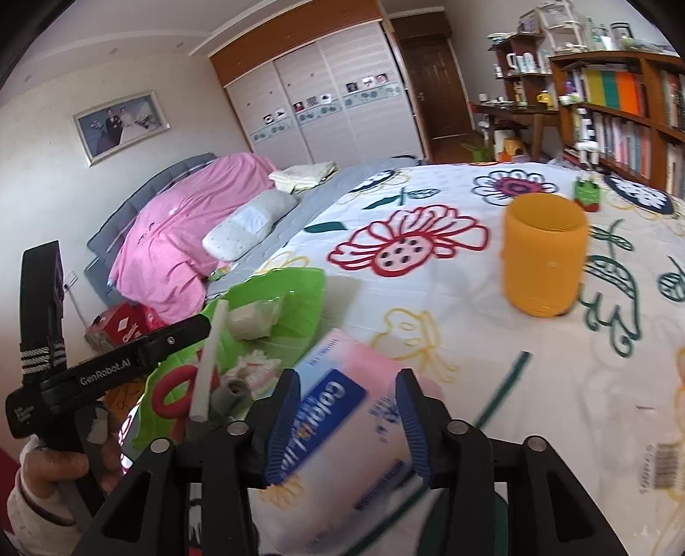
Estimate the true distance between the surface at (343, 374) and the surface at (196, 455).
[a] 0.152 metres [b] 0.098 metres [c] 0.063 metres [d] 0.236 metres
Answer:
b
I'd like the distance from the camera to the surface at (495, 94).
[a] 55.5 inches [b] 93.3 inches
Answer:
b
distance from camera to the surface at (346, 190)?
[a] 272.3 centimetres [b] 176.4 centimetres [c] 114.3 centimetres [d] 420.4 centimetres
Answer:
b
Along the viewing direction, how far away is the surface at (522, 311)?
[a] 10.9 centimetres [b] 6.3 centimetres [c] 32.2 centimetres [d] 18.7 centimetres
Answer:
d
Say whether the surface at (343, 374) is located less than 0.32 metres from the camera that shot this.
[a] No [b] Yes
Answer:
b
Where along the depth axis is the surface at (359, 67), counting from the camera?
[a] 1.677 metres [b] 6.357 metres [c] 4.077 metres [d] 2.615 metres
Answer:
d
